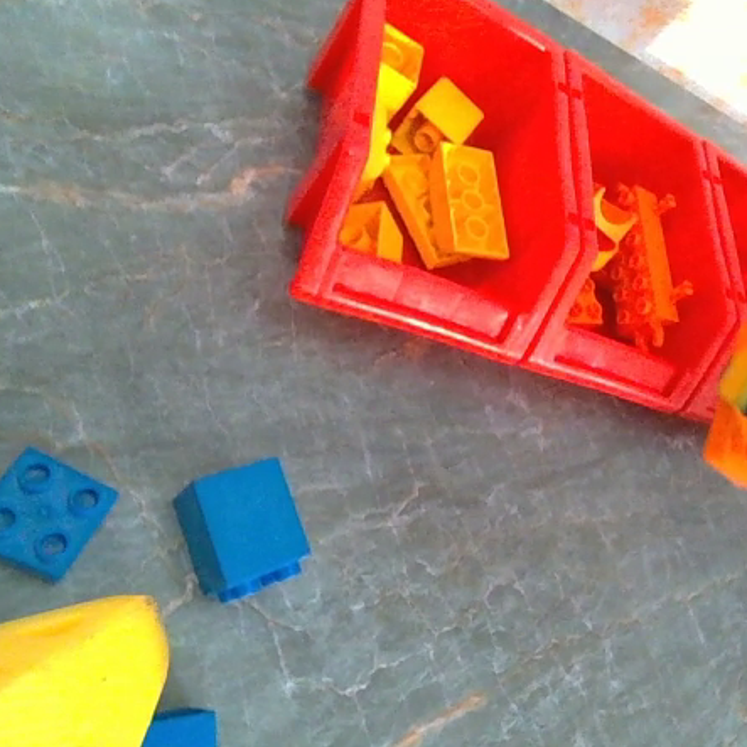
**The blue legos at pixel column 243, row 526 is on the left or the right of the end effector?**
The blue legos at pixel column 243, row 526? left.

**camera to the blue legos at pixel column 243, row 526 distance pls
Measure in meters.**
Estimated at 0.229 m.

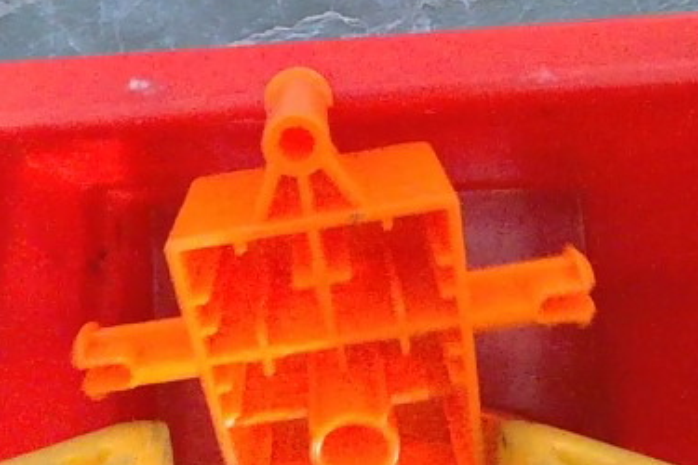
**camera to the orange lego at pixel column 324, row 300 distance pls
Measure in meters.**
Estimated at 0.084 m.

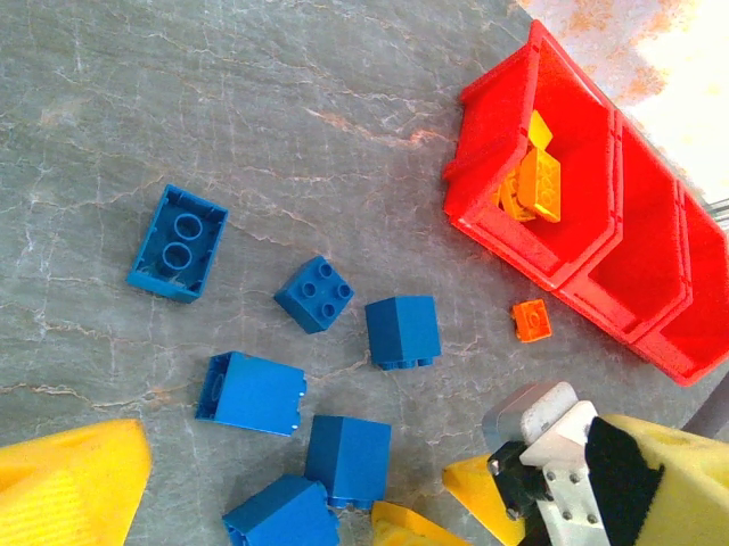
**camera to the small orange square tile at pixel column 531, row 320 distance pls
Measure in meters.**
Estimated at 0.371 m.

